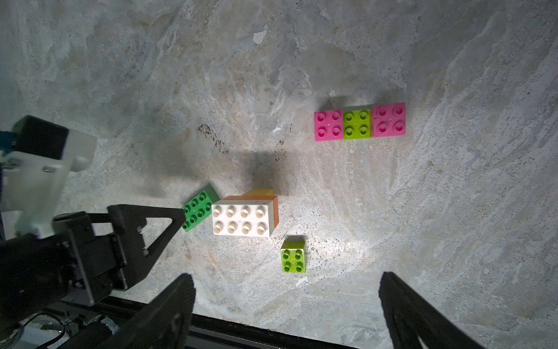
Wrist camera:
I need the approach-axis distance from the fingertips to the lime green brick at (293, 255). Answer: Roughly 12.5 centimeters.
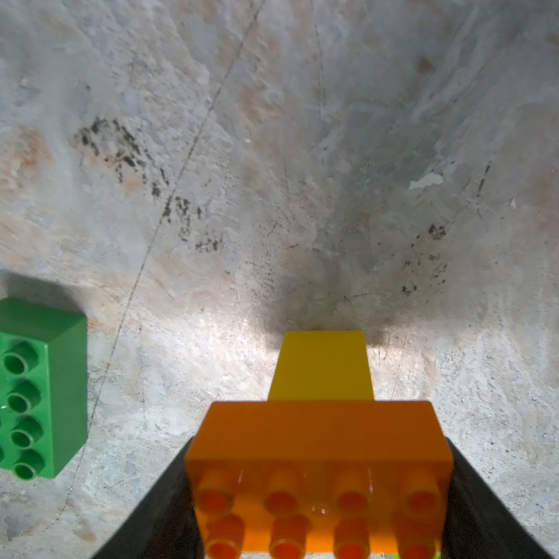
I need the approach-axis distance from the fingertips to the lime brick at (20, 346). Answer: Roughly 2.3 centimeters.
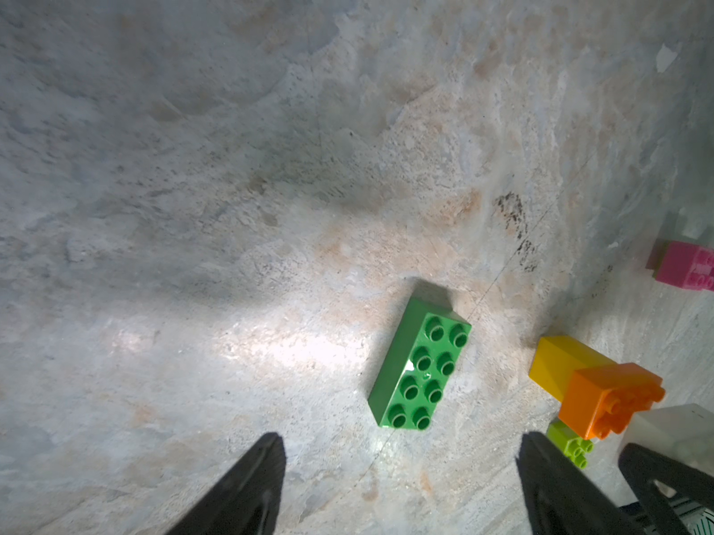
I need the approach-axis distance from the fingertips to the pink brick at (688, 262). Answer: Roughly 14.2 centimeters.
